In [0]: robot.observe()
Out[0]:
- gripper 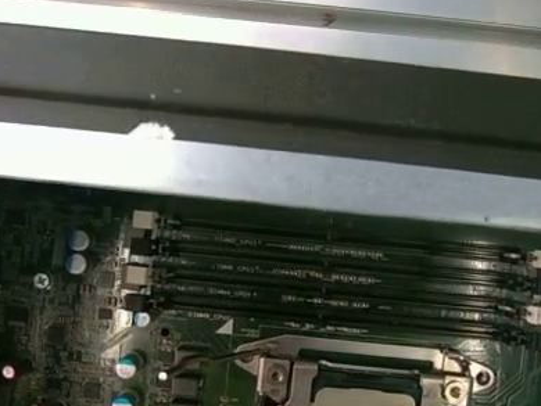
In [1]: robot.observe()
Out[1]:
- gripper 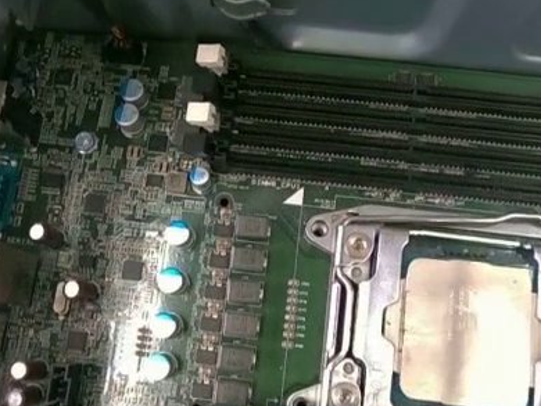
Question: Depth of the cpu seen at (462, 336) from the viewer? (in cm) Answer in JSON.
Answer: {"estimate_cm": 16.6}

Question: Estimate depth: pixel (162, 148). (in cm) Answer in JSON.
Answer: {"estimate_cm": 19.1}

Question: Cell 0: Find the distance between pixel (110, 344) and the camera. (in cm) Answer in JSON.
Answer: {"estimate_cm": 21.8}

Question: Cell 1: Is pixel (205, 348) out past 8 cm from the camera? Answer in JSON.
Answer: {"estimate": true}

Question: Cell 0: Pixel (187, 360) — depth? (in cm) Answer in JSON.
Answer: {"estimate_cm": 21.3}

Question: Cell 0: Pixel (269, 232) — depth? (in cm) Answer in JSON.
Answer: {"estimate_cm": 21.8}

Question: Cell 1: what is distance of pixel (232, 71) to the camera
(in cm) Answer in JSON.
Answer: {"estimate_cm": 18.5}

